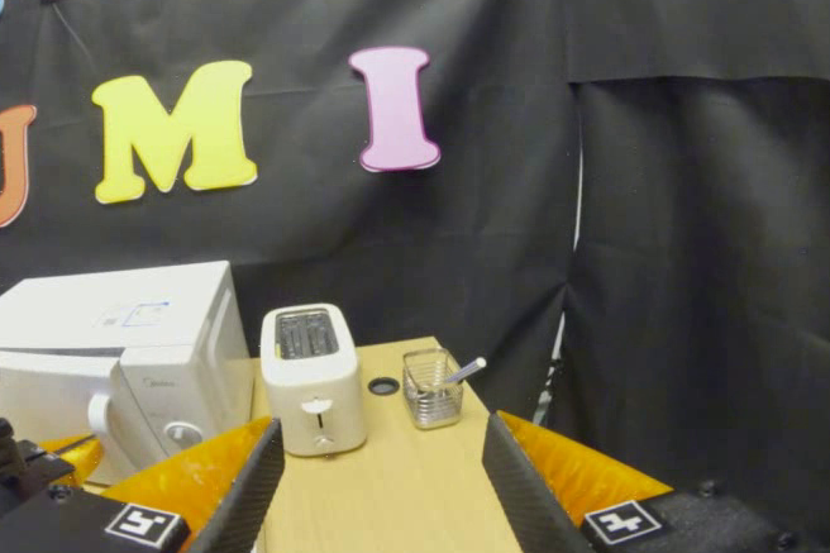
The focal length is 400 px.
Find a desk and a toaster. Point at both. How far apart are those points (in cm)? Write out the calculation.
Desk: at (375, 548), depth ~ 35.4 cm
Toaster: at (309, 377), depth ~ 46.3 cm
Offset across the image ~ 22.6 cm
Depth offset = 46.3 - 35.4 = 10.9 cm
Total distance = sqrt(offset across the image**2 + depth offset**2) = sqrt(22.6**2 + 10.9**2) = 25.1 cm
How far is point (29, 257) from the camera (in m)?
0.680
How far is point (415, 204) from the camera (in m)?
0.862
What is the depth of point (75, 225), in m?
0.703
